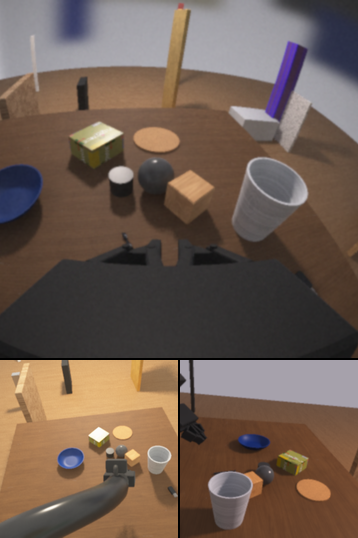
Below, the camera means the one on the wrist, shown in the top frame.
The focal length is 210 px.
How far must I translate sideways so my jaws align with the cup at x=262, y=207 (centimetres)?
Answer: 10.9 right
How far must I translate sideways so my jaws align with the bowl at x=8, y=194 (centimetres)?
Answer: 26.8 left
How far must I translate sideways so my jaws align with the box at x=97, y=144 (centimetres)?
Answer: 12.5 left
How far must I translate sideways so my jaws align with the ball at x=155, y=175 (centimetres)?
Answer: 2.0 left
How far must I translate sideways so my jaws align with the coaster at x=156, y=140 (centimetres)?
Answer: 2.8 left
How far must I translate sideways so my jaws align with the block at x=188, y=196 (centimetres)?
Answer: 2.4 right
